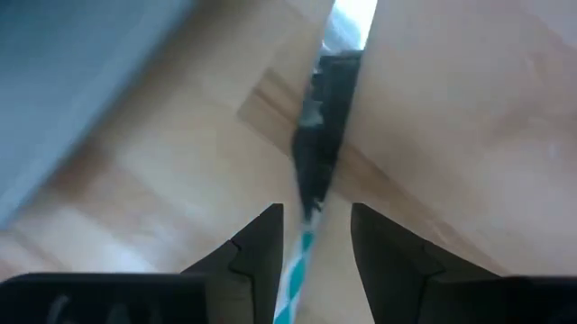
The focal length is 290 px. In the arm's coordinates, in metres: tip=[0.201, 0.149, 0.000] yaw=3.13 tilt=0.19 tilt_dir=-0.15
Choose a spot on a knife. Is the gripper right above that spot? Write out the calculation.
Knife: pixel (315, 154)
Going straight down, the gripper lands at: (321, 196)
Error right in the image ~ -0.003 m
Error up in the image ~ 0.018 m
Image right, in the arm's axes = (cos(yaw), sin(yaw)) = (cos(3.13), sin(3.13)) = (-1.000, 0.012)
Image up, in the arm's axes = (-sin(yaw), cos(yaw)) = (-0.012, -1.000)
Move = error right * image right + error up * image up = -0.003 * (-1.000, 0.012) + 0.018 * (-0.012, -1.000) = (0.003, -0.018) m
Goal = tip + move = (0.201, 0.149) + (0.003, -0.018) = (0.204, 0.131) m
Length of the move = sqrt(0.003**2 + (-0.018)**2) = 0.018 m
Lined up (within 0.02 m)? 0.018 < 0.02, so yes
